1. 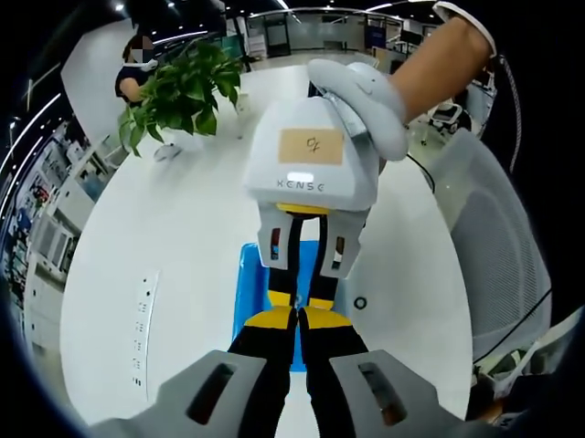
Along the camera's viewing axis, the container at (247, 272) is 25.5 centimetres out.
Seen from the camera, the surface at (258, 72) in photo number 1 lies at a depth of 118.2 centimetres.
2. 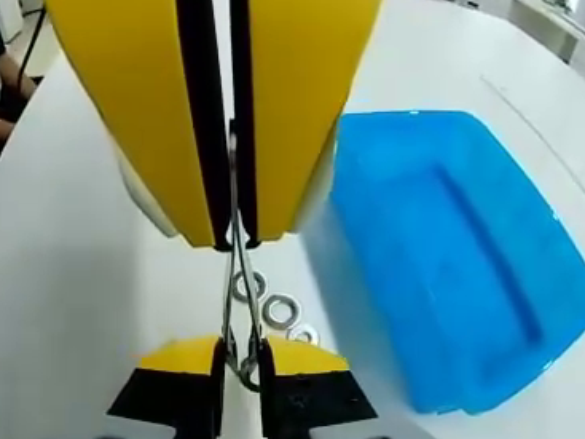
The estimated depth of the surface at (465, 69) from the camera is 40.7 centimetres.
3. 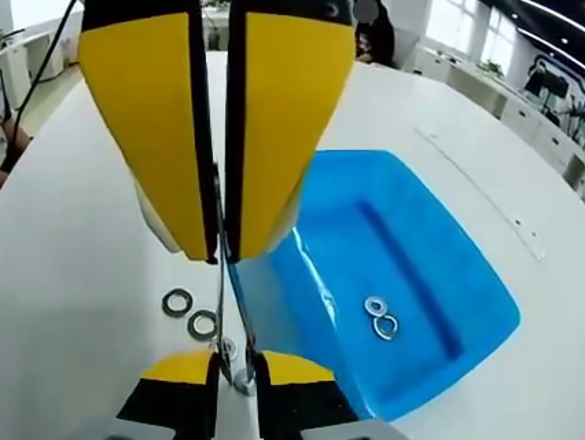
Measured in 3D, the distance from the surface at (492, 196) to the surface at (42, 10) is 496.8 centimetres.
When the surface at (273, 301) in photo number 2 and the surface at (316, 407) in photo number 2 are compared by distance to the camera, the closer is the surface at (316, 407) in photo number 2.
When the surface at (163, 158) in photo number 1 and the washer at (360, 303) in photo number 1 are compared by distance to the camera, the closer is the washer at (360, 303) in photo number 1.
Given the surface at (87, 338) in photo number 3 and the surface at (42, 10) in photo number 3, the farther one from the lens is the surface at (42, 10) in photo number 3.
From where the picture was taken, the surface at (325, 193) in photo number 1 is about 7.5 centimetres away.
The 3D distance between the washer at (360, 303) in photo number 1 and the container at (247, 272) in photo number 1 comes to 16.8 centimetres.
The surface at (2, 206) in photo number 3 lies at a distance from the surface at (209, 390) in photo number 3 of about 27.1 centimetres.
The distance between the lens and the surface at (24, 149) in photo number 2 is 20.9 centimetres.
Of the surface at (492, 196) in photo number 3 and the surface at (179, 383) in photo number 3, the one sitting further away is the surface at (492, 196) in photo number 3.
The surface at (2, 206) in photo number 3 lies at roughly 17.0 centimetres from the camera.
